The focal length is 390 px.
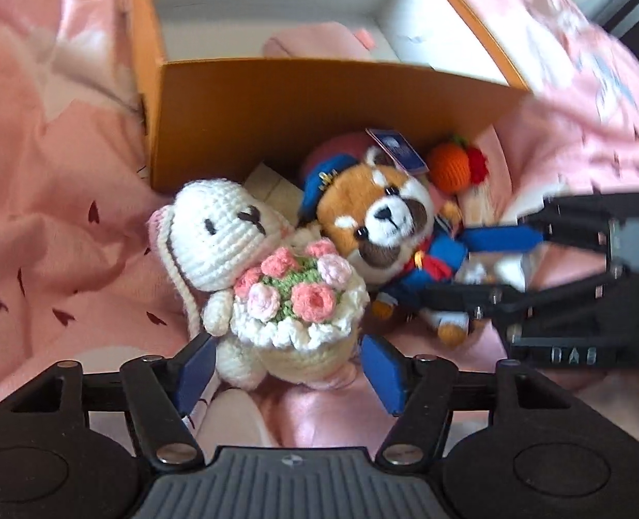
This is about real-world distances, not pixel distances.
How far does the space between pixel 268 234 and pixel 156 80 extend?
3.49 inches

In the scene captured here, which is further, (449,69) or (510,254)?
(449,69)

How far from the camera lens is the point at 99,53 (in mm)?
235

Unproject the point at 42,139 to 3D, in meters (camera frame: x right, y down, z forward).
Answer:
(-0.179, -0.078, 0.195)

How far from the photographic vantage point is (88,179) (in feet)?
0.68

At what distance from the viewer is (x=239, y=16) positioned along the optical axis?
1.067 ft

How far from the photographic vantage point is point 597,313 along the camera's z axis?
0.417ft

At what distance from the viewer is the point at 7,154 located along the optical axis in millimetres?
173

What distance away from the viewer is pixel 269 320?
157 mm

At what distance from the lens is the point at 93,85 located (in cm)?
24.3

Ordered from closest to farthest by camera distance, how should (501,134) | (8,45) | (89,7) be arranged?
(8,45)
(89,7)
(501,134)

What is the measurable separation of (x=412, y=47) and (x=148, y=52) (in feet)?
1.03

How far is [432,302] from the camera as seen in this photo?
0.20m

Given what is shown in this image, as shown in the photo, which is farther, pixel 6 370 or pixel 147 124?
pixel 147 124

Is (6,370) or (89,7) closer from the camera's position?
(6,370)

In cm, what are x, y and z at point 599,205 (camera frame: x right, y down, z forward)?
(16.6, -3.0, 18.2)

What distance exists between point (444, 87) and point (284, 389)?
0.698ft

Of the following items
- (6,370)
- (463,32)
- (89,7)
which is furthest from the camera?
(463,32)

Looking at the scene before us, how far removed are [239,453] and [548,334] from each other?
0.13 m

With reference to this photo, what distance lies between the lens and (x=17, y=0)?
19.0 cm

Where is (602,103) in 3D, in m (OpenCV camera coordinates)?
(0.323, -0.170, 0.321)

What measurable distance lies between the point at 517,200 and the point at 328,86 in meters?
0.26

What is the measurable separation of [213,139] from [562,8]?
734mm
